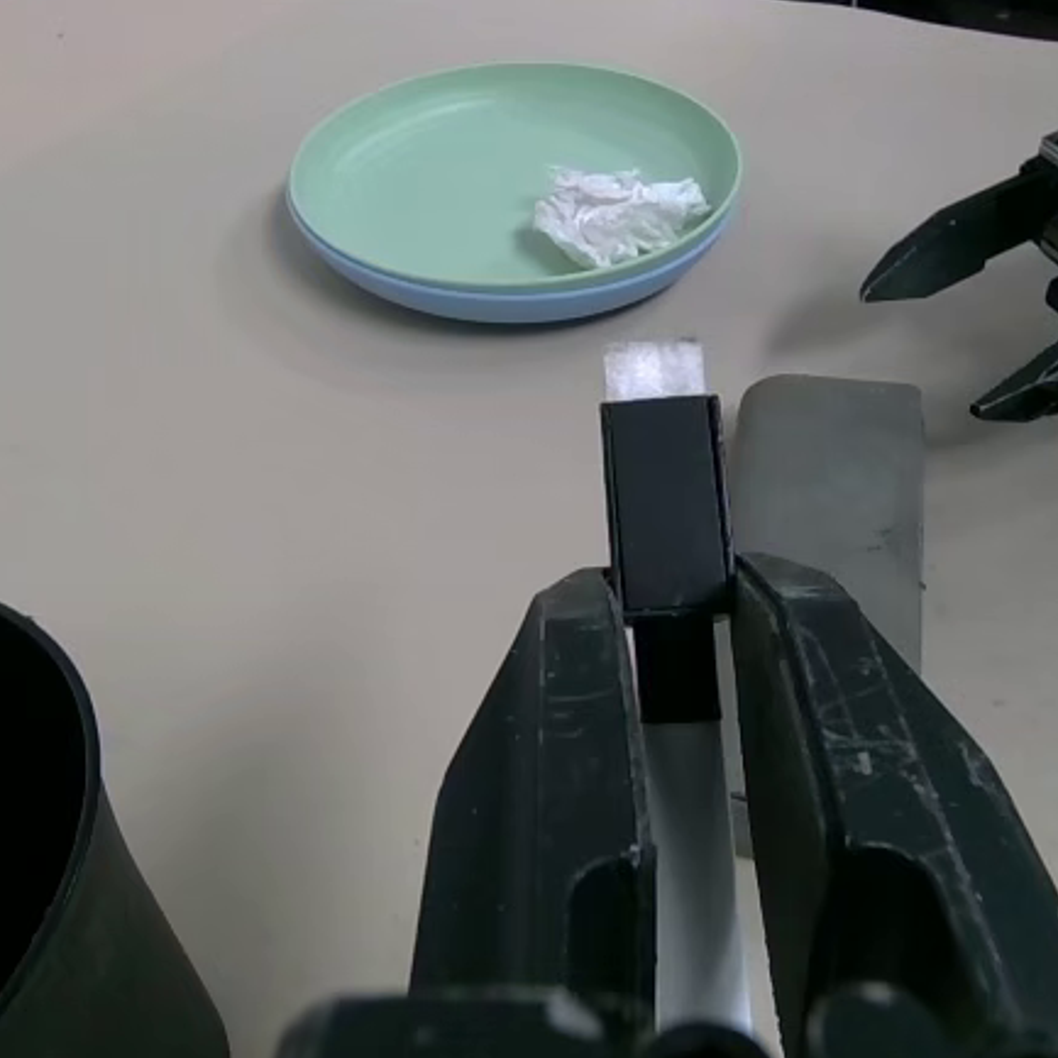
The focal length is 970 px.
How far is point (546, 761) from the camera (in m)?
0.066
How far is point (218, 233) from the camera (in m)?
0.413
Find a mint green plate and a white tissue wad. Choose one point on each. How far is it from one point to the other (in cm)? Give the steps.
Mint green plate: pixel (419, 179), depth ≈ 42.5 cm
White tissue wad: pixel (604, 221), depth ≈ 38.3 cm
Gap across the image ≈ 8.6 cm
Depth gap = 42.5 − 38.3 = 4.2 cm
Distance = √(gap across the image² + depth gap²) = √(8.6² + 4.2²) = 9.6 cm
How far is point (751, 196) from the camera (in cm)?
42.9
